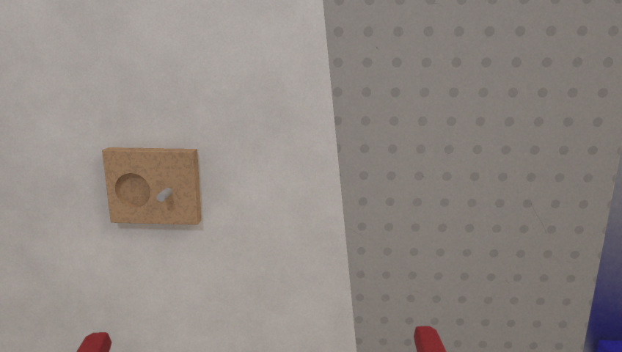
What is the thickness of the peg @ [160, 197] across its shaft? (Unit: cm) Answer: 0.5
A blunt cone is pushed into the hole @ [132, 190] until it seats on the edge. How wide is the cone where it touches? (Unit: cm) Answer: 2.5
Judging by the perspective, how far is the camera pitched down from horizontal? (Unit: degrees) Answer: 75
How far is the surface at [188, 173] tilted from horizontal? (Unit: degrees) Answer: 0
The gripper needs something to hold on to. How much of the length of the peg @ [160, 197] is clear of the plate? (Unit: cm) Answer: 1.4
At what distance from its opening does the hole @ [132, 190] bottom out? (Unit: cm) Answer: 0.6
